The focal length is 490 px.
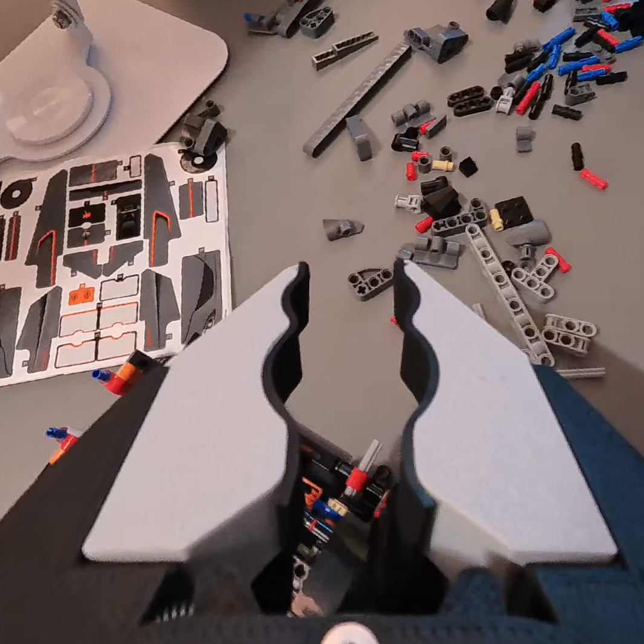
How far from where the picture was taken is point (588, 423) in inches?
3.10

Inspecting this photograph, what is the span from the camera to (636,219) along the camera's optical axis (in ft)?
0.824

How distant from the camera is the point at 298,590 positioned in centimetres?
19.1

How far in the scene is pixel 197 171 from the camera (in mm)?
318

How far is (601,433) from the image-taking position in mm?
77

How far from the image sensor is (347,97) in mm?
309

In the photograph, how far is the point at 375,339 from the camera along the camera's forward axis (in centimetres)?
25.7

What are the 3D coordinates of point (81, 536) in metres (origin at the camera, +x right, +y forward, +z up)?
(-0.031, 0.067, -0.028)

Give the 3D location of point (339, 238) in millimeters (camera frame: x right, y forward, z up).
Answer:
(11, 282, 49)

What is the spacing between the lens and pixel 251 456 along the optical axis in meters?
0.076

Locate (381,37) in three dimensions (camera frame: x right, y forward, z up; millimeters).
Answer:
(42, 332, 196)

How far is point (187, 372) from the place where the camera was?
0.309ft

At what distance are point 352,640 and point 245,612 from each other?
0.043 ft
